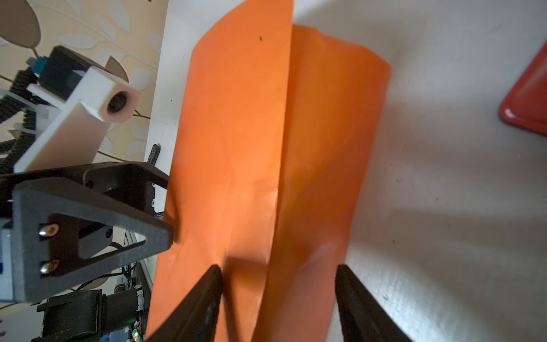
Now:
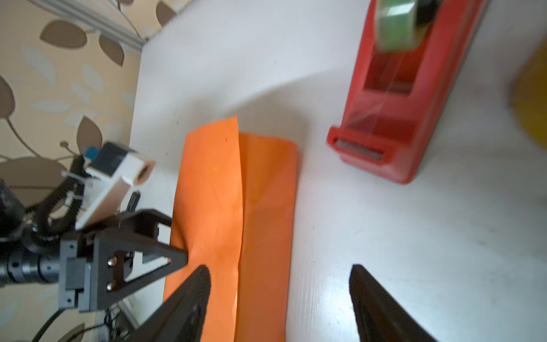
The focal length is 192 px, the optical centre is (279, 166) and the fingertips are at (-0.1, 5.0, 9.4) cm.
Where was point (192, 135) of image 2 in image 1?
[204, 39]
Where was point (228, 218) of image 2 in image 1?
[247, 205]
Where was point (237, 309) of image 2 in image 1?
out of view
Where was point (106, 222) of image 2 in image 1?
[66, 170]
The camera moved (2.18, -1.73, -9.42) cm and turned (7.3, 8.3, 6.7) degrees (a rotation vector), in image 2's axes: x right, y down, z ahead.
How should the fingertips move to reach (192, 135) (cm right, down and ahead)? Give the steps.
In image 1: (204, 39)
Lens distortion: small
Corrected for the turn = (204, 39) rotated by (-7.3, -8.3, -6.7) degrees = (163, 75)
Parallax in y = 75 − 135 = -60 px
Pixels from centre = 75 − 166 = -91 px
Depth = (focal length × move down − pixels from centre × move ahead) ÷ parallax = (192 × (-1.73) − (-91) × (-9.42)) ÷ (-60) = (-332.16 − 857.22) ÷ (-60) = -1189.38 ÷ (-60) = 19.8 cm
Right of the camera ≈ -9.1 cm
Down from the camera ≈ -3.0 cm
Offset = (right, down, depth) − fingertips = (-9.1, -3.0, 19.8) − (-0.1, 5.0, 9.4) = (-9.0, -8.0, 10.4) cm
Between the fingers? no
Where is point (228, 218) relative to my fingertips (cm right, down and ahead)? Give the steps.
In image 1: (247, 205)
Lens distortion: small, but non-square pixels can throw off triangulation
Depth by eye ≈ 16.6 cm
Right of the camera ≈ -4.4 cm
Down from the camera ≈ 4.3 cm
Offset = (right, down, depth) − fingertips = (-4.4, 4.3, 16.6) − (-0.1, 5.0, 9.4) = (-4.3, -0.7, 7.2) cm
Between the fingers? no
